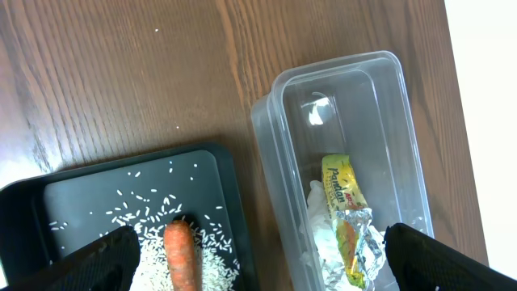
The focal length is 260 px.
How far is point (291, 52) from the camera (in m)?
0.317
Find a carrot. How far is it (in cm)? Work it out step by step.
Position in the image: (178, 242)
Endpoints: (167, 258), (194, 254)
Size in pixels = √((194 - 167)² + (258 - 254)²) = 27 px
Physical size ≈ 2.5 cm
Depth = focal length × physical size / size in pixels = 260 × 2.5 / 27 = 24.1 cm
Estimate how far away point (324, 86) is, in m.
0.319
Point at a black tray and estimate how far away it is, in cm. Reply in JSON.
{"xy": [70, 196], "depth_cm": 24.3}
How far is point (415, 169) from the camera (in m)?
0.257
